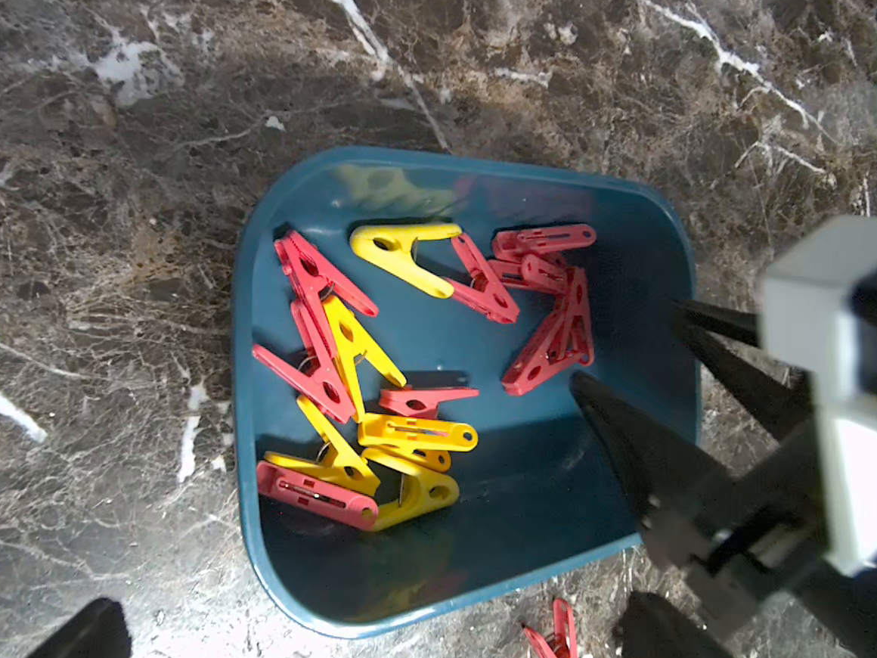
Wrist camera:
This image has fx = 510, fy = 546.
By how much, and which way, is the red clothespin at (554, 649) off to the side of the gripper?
Right: 11.2 centimeters.
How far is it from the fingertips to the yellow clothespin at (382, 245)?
Around 17.9 centimeters.
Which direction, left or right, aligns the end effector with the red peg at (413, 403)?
Right.
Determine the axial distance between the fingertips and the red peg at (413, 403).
Around 15.2 centimeters.
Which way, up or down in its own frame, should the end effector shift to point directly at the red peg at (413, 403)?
Down.
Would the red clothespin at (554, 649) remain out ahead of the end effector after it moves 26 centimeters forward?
No.
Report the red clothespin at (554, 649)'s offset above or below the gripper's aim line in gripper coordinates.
Down: 20.9 centimeters.
